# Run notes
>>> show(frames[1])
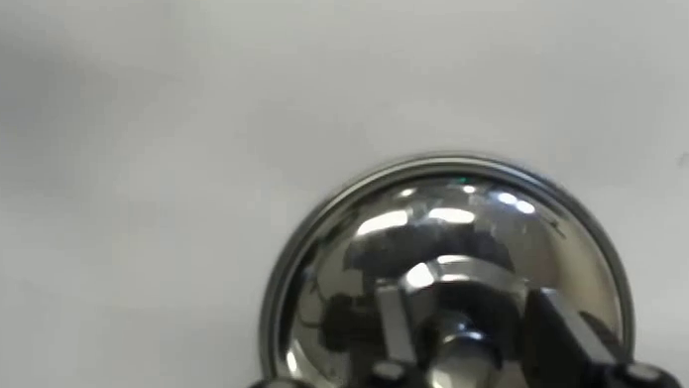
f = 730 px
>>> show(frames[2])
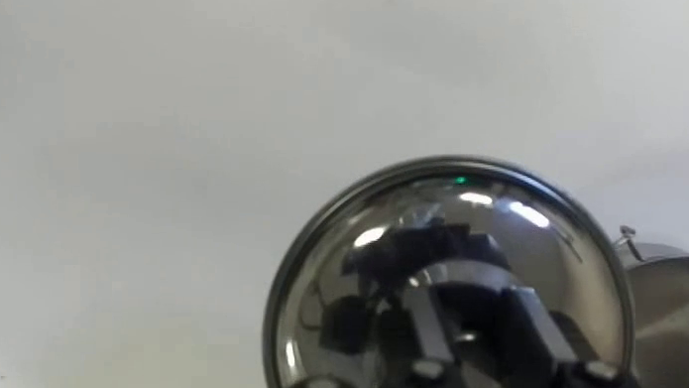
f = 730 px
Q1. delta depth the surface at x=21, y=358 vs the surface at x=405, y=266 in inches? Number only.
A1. 4.8

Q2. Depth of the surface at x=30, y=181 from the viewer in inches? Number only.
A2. 11.4

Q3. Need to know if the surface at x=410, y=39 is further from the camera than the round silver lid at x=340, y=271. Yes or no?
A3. yes

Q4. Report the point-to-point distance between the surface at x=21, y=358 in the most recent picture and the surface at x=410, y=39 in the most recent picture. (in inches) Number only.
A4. 8.2

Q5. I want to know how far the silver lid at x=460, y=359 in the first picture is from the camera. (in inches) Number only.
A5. 7.0

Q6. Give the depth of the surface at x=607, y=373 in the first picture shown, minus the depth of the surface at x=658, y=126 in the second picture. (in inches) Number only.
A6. -6.4

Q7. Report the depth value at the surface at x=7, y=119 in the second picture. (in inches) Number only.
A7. 11.2

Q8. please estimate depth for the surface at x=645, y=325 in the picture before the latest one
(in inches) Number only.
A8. 7.6

